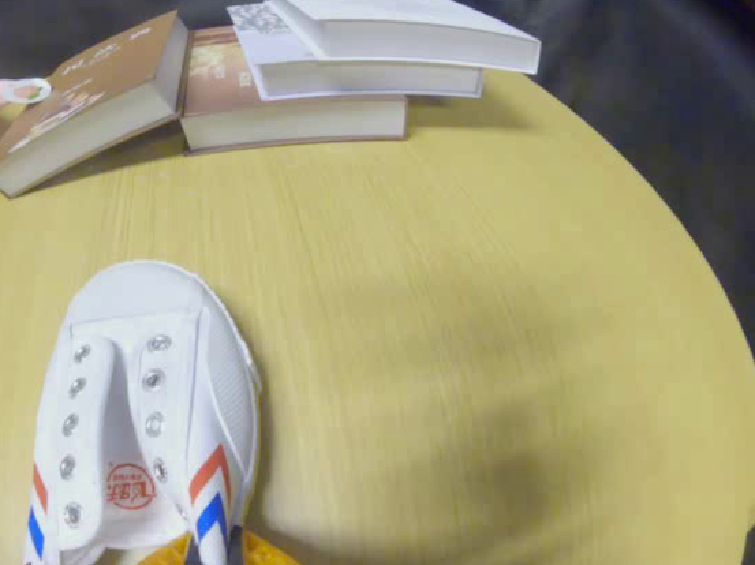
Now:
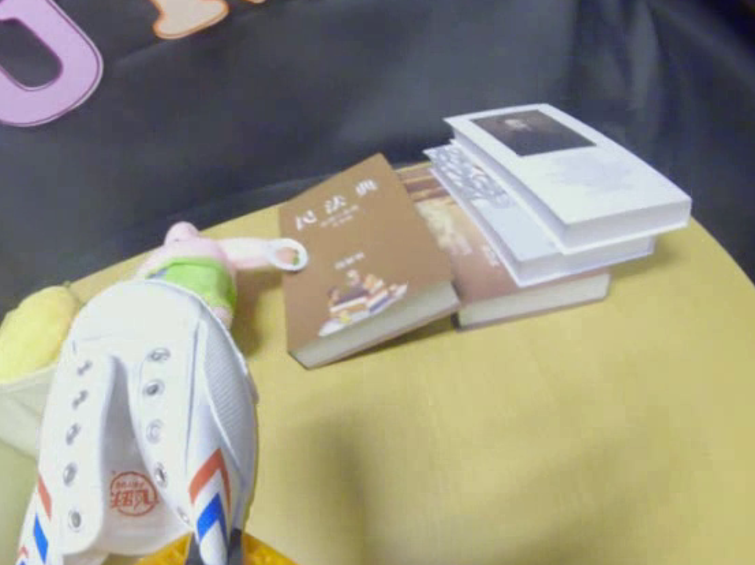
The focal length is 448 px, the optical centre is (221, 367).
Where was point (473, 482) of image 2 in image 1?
hidden
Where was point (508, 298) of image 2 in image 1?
[249, 114]
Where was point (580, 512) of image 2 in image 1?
[302, 382]
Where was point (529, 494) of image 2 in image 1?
hidden
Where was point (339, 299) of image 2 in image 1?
[44, 118]
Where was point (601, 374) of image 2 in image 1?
[370, 206]
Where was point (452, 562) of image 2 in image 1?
hidden
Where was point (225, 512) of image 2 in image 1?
on the gripper
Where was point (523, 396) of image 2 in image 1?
[239, 222]
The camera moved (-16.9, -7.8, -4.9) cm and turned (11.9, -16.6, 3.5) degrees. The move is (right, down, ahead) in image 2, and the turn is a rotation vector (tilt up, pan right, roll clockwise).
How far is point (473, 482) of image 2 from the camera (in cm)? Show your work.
In image 1: hidden, so can't triangulate
Depth ≈ 29.9 cm
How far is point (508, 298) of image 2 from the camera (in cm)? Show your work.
In image 1: (249, 114)
Lens distortion: too large to triangulate
Depth ≈ 34.1 cm
